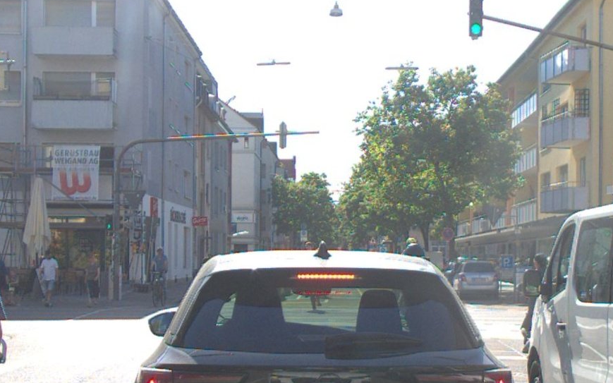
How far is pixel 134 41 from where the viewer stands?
47.5 metres

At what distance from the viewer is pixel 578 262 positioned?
29.3 feet

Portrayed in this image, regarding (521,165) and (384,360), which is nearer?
(384,360)

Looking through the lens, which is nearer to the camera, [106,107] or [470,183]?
[106,107]

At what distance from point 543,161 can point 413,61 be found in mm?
8294

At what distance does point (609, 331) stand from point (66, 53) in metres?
40.6

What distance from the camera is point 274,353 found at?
456 centimetres

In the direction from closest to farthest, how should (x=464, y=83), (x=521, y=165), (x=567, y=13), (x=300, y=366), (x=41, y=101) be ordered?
(x=300, y=366) < (x=41, y=101) < (x=567, y=13) < (x=464, y=83) < (x=521, y=165)

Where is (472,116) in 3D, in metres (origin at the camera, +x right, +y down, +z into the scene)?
(7.75, -3.32, 53.01)

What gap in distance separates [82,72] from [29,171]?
494cm

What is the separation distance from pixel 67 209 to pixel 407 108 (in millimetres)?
17460

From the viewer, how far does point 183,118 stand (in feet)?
195

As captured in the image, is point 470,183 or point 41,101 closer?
point 41,101

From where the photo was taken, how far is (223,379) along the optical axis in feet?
14.9

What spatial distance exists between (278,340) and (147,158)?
144ft

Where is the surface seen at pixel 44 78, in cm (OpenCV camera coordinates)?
(-1072, -439, 4759)

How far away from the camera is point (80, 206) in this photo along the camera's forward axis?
46.9 m

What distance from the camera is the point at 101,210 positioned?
4710 centimetres

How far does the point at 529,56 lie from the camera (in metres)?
61.6

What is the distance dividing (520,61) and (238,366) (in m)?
60.2

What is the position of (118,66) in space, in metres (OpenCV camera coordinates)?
(-7.68, -4.85, 47.46)

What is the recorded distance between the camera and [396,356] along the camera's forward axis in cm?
450

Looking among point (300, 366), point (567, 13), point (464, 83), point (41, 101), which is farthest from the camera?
point (464, 83)
